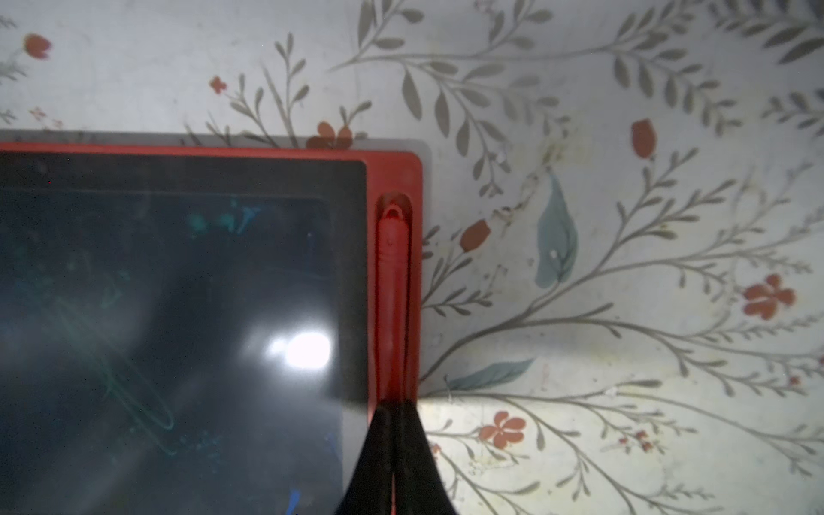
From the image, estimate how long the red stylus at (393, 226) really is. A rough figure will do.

6 cm.

